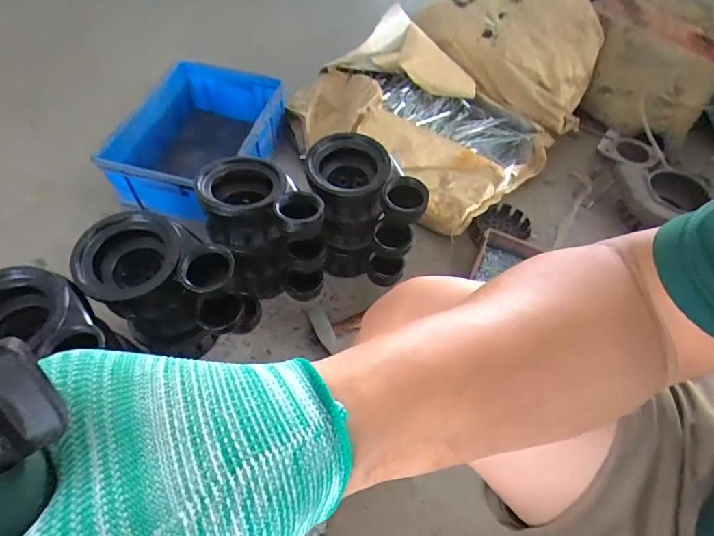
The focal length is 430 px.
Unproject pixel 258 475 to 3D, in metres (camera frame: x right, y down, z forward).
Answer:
(-0.028, 0.058, 0.120)

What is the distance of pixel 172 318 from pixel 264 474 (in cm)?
61.7

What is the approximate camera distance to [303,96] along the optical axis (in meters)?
1.172

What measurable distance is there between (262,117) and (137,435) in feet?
3.343

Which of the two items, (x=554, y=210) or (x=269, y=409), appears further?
(x=554, y=210)

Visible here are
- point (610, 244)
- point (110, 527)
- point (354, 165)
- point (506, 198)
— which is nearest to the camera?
point (110, 527)

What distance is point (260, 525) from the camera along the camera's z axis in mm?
118

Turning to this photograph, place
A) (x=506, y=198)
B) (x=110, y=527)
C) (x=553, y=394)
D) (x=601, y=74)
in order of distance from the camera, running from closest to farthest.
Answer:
(x=110, y=527)
(x=553, y=394)
(x=506, y=198)
(x=601, y=74)

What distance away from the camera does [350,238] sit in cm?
81.2

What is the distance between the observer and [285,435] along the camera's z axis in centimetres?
13.0

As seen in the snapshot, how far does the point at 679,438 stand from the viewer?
12.00 inches

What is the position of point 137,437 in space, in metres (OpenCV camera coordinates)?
(-0.060, 0.046, 0.117)

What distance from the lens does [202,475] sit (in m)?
0.114

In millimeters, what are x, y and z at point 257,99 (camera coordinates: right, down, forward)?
(-249, -422, 1073)

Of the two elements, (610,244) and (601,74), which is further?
(601,74)

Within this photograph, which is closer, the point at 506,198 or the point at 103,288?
the point at 103,288

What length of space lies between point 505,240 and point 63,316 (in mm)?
795

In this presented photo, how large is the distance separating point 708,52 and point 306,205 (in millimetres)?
1202

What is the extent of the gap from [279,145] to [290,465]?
40.23 inches

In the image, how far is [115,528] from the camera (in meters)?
0.101

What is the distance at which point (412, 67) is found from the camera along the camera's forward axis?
110.6cm

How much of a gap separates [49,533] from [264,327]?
2.493 ft

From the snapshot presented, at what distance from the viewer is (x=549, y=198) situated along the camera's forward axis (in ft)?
3.523
